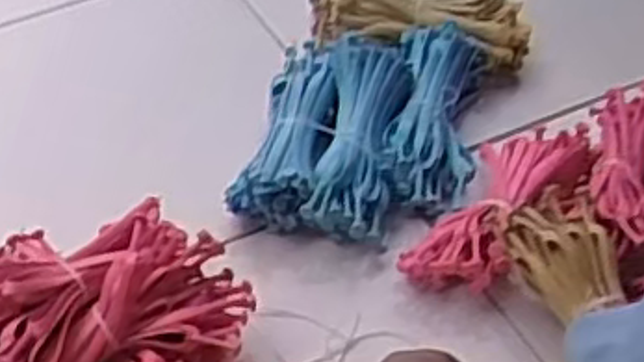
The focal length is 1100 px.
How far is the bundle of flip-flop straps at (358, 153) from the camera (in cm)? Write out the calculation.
Edge pixels: (373, 39), (341, 239)
Real size ≈ 18.6 cm
Size in the image = √((373 - 341)² + (239 - 39)²) = 203 px
Distance from the camera = focal length · real size / size in the image = 1100 · 18.6 / 203 = 100.8 cm
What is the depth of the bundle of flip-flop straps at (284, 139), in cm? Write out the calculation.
Edge pixels: (320, 50), (256, 223)
Real size ≈ 17.3 cm
Size in the image = √((320 - 256)² + (223 - 50)²) = 184 px
Distance from the camera = focal length · real size / size in the image = 1100 · 17.3 / 184 = 103.4 cm
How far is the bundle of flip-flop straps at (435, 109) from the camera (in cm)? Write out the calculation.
Edge pixels: (443, 25), (428, 218)
Real size ≈ 18.3 cm
Size in the image = √((443 - 428)² + (218 - 25)²) = 194 px
Distance from the camera = focal length · real size / size in the image = 1100 · 18.3 / 194 = 103.8 cm
